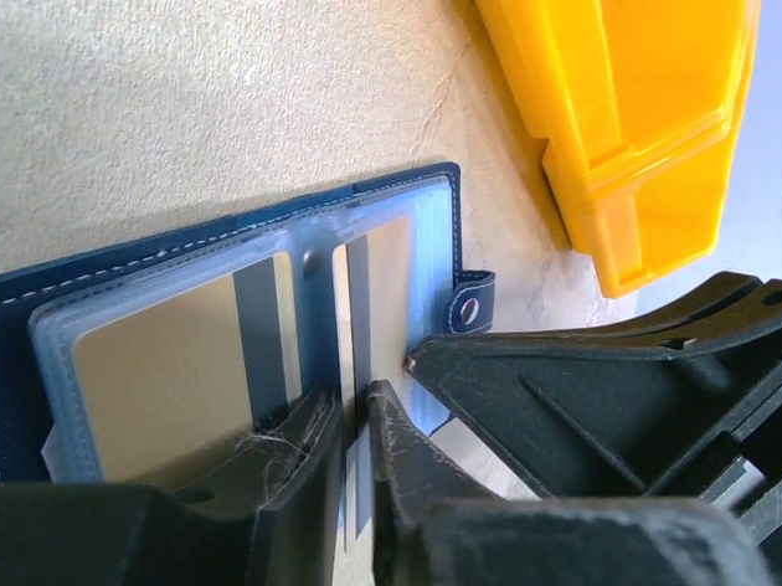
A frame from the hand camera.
Query: If this photo were mirrored left to right, would the yellow plastic tray near x=627, y=68 end up on the left half?
Result: Yes.
Query: For the yellow plastic tray near x=627, y=68 to come late in a sideways sweep across the picture, which side should the sweep start on, right or left?
Result: Left.
